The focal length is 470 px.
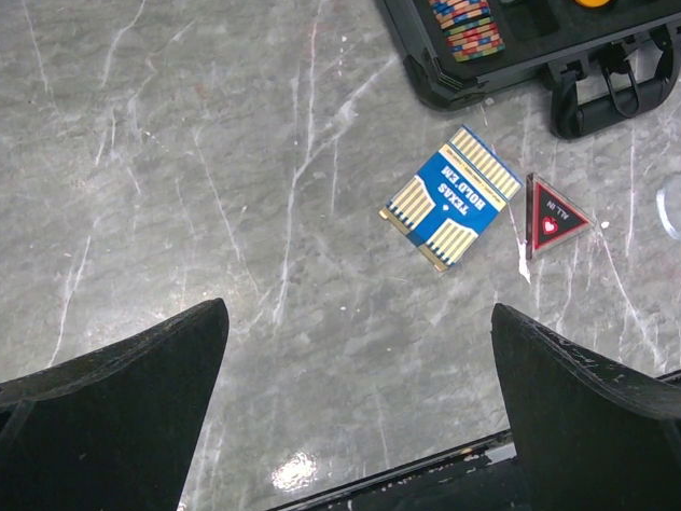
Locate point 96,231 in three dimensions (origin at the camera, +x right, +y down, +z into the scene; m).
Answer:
(-0.161, -0.016, 0.319)

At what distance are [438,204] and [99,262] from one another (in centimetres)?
23.3

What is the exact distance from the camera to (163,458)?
110mm

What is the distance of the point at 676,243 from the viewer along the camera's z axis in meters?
0.385

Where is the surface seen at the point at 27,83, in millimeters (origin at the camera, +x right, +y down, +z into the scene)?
(-209, -115, 326)

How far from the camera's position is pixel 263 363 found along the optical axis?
322mm

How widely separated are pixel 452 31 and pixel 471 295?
19.0 cm

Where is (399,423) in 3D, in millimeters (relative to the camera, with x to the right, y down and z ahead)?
(42, 120, 329)

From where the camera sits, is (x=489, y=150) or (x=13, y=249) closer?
(x=13, y=249)

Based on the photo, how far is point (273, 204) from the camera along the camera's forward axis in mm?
338

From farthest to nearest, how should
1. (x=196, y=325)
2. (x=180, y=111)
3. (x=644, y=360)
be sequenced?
(x=644, y=360)
(x=180, y=111)
(x=196, y=325)

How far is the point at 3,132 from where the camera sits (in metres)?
0.320

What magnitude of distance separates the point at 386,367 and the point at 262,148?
0.597 feet

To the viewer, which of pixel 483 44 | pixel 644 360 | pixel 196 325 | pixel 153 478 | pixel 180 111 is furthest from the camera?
pixel 644 360

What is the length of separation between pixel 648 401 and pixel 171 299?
0.297 m

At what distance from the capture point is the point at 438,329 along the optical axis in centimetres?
34.3

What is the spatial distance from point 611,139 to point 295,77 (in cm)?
27.5

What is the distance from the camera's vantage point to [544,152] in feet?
1.239

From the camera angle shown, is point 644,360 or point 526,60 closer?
point 526,60

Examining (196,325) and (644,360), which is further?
(644,360)

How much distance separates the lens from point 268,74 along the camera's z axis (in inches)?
13.86

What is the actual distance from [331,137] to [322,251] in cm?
8.7

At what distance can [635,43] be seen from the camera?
0.348m
